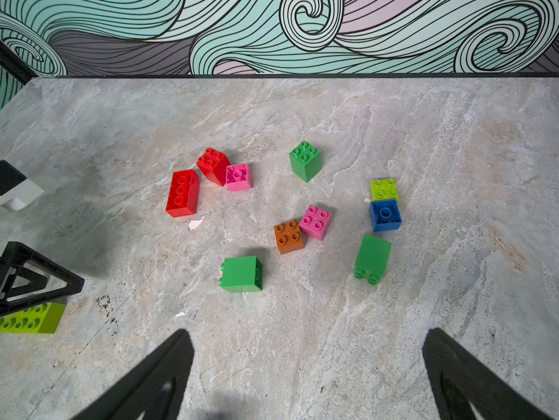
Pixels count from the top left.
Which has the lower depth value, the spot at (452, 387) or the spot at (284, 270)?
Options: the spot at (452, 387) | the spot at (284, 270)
the spot at (452, 387)
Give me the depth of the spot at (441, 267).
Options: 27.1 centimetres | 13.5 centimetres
27.1 centimetres
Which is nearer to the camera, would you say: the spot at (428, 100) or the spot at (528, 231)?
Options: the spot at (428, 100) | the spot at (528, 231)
the spot at (528, 231)
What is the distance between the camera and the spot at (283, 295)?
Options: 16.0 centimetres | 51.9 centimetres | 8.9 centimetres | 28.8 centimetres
28.8 centimetres
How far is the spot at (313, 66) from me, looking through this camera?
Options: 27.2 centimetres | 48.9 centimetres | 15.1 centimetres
48.9 centimetres
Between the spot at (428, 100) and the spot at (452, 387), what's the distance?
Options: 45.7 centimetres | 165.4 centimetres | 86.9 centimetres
45.7 centimetres
